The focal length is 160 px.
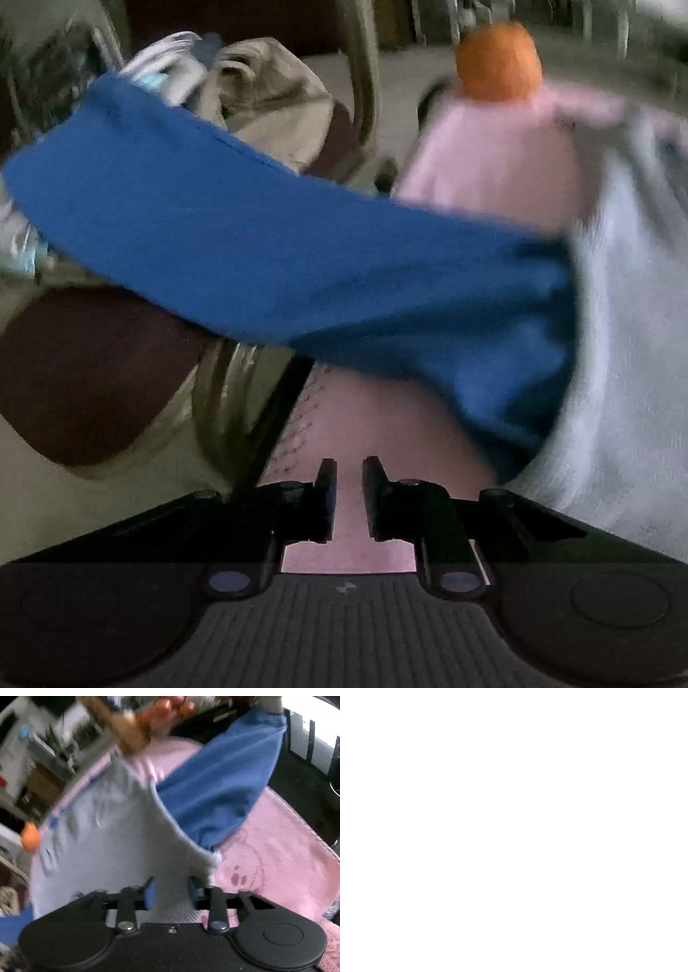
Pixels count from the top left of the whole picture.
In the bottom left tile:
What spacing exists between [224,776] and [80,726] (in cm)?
225.8

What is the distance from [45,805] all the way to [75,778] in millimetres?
666

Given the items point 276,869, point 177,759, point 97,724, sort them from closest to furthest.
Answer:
point 276,869
point 177,759
point 97,724

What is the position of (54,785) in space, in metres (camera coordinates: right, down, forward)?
(-1.656, -0.803, 1.645)

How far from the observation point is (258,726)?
0.204 metres

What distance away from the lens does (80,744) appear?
1579 mm

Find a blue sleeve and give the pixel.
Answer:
(220, 781)

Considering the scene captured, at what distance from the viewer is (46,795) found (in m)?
1.661

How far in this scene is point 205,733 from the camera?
0.279 meters

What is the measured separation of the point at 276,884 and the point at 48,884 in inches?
16.55

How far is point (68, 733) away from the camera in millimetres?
1392

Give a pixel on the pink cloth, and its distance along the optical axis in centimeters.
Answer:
[276,849], 14.7 centimeters

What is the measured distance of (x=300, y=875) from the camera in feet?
0.405

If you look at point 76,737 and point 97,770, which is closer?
point 97,770

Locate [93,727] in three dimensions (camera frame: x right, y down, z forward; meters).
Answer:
(-1.045, -1.519, 1.470)

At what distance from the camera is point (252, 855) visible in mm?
157

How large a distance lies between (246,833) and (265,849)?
0.096 ft

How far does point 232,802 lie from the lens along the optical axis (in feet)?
0.539

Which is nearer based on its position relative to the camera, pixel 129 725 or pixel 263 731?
pixel 263 731
